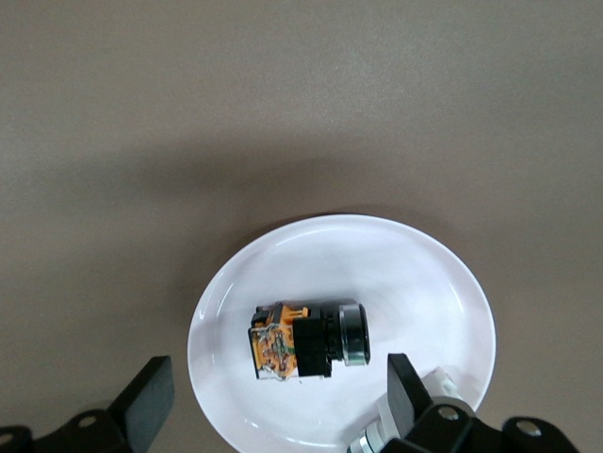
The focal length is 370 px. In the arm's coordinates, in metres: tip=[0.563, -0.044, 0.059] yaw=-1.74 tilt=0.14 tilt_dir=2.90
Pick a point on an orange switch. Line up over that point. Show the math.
Orange switch: pixel (306, 343)
Where the gripper would land: (286, 298)
Offset right in the picture ≈ 0.013 m
Offset up in the picture ≈ -0.014 m
Picture right, in the arm's axes = (cos(yaw), sin(yaw)) = (cos(-1.74), sin(-1.74)) = (-0.168, -0.986)
Picture up, in the arm's axes = (-sin(yaw), cos(yaw)) = (0.986, -0.168)
Move = offset right × picture right + offset up × picture up = 0.013 × (-0.168, -0.986) + (-0.014) × (0.986, -0.168) = (-0.016, -0.010) m
New position = tip + move = (0.563, -0.044) + (-0.016, -0.010) = (0.547, -0.054) m
Length of the move = √((-0.016)² + (-0.010)²) = 0.019 m
Already lined up (within 0.02 m)? 0.019 < 0.02, so yes
